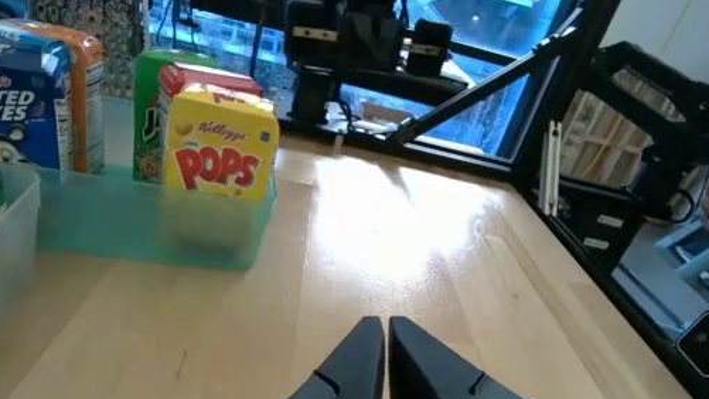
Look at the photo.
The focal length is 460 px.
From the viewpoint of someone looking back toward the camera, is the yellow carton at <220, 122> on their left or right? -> Right.
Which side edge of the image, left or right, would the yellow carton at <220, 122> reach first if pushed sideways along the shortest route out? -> Left.
